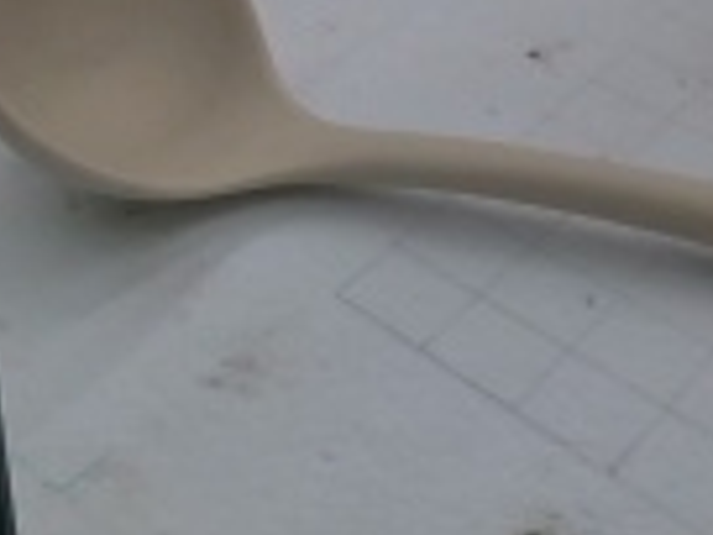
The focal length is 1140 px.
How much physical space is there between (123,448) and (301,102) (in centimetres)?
11.1

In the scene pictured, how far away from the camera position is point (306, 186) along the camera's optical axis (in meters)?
0.272

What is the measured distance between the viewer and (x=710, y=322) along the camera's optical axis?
23.7 centimetres

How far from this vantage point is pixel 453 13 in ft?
1.049

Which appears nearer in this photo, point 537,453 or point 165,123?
point 537,453

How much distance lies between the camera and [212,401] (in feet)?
0.750

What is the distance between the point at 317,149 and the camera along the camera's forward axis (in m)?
0.266

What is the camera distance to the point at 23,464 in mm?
220

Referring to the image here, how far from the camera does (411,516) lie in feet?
0.681

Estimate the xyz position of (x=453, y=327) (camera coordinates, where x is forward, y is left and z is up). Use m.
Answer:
(0.239, -0.021, -0.013)

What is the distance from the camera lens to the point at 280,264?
0.254 m

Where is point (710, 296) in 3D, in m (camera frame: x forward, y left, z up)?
(0.242, -0.077, -0.006)

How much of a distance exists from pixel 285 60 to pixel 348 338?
0.099 meters

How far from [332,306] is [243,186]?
0.037 meters

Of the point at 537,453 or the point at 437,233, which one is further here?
the point at 437,233

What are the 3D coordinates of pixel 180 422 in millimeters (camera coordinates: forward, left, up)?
(225, 34, -31)

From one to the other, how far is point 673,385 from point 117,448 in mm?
111

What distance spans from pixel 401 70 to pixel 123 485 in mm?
139

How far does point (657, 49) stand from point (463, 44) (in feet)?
0.172

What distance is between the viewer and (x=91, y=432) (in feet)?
0.737
